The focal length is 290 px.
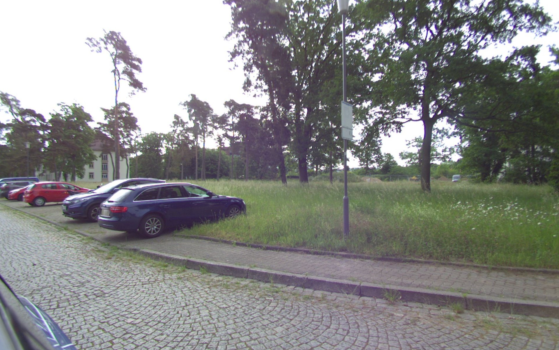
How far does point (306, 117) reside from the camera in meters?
39.2

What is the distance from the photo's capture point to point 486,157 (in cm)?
4139

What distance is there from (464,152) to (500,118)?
25670 mm

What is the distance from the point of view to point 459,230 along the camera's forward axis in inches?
235

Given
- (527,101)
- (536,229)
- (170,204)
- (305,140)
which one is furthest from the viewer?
(305,140)

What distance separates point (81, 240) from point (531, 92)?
22.1 metres

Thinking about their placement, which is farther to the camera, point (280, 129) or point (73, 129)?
point (73, 129)

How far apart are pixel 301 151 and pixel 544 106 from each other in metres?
20.5

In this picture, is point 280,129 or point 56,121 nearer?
point 280,129

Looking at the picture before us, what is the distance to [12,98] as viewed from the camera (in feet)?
203

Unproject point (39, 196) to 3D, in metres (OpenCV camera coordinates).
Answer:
(-14.70, 1.28, 17.70)

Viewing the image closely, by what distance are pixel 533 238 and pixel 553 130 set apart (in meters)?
16.8

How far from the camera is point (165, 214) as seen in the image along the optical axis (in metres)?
8.05

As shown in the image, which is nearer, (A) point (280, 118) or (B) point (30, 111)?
(A) point (280, 118)

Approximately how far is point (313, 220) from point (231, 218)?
3.03 metres

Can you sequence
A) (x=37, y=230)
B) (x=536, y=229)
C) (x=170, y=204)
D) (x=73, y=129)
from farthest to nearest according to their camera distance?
(x=73, y=129) → (x=37, y=230) → (x=170, y=204) → (x=536, y=229)

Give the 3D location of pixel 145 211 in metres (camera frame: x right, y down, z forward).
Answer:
(-3.55, 0.95, 7.70)

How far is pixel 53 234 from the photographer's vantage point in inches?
345

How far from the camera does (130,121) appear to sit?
62.3 meters

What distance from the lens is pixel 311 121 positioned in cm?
3051

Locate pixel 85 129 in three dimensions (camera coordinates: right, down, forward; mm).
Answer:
(-46124, -10474, 68913)

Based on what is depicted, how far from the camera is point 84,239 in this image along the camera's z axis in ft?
26.6

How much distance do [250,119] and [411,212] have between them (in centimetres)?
6487
